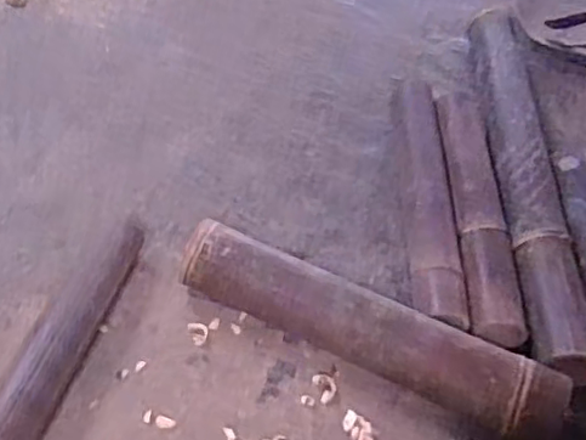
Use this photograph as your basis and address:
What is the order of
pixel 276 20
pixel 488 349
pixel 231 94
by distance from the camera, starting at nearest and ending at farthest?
pixel 488 349, pixel 231 94, pixel 276 20

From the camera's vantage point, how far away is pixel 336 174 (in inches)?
35.84

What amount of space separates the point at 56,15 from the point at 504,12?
2.202ft

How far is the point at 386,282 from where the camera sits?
0.814 metres

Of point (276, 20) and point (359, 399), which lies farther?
point (276, 20)

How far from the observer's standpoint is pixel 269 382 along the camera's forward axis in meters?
0.712

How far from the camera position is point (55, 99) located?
0.938 m

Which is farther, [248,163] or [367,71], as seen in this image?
[367,71]

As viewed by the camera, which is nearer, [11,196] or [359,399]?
[359,399]

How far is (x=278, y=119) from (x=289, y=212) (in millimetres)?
160

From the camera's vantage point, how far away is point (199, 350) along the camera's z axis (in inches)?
28.54

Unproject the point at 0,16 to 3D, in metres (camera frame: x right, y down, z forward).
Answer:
(-0.435, -0.303, 1.044)

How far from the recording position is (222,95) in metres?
0.985

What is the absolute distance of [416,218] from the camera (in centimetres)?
82.8

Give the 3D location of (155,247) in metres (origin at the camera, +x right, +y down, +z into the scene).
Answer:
(-0.153, 0.031, 0.805)

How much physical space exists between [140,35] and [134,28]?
0.021 m

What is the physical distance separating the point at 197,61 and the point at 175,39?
0.064 m

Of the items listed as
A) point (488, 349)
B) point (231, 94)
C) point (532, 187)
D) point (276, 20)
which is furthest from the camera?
point (276, 20)

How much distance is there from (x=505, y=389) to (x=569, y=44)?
0.641m

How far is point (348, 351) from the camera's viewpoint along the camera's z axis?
69.7 cm

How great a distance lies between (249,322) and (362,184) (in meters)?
0.251

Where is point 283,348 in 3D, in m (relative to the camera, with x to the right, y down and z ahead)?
(-0.010, 0.130, 0.741)

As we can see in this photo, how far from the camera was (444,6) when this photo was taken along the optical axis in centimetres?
120.6
